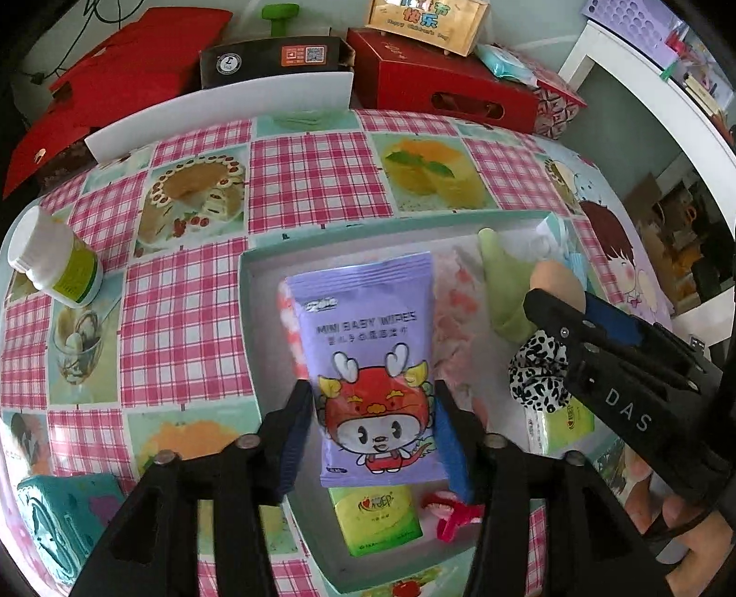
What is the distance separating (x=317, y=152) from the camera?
255 mm

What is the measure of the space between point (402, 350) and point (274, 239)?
15.0cm

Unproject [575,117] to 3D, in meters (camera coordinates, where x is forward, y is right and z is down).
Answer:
(0.622, 0.684, -0.614)

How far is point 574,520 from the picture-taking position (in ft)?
0.126

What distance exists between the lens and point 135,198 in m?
0.209

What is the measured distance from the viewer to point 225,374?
0.560 feet

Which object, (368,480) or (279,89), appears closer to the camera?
(368,480)

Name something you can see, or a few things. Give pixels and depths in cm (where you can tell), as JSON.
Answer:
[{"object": "white bottle", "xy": [51, 264]}, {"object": "teal packet", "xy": [65, 512]}, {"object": "teal-rimmed white tray", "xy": [350, 235], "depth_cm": 19.8}, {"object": "ball", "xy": [555, 279], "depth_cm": 14.2}]

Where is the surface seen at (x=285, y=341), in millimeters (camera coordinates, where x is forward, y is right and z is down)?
(179, -53, 27)

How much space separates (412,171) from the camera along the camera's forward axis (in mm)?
263

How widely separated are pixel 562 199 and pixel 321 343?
36.6 cm

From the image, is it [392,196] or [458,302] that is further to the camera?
[392,196]

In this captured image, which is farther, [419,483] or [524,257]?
[524,257]

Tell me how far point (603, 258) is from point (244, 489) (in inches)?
16.26

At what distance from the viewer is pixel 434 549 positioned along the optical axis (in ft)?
0.451

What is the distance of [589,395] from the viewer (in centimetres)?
7.7

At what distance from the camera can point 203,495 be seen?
0.062 meters

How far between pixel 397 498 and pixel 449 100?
1.661 feet
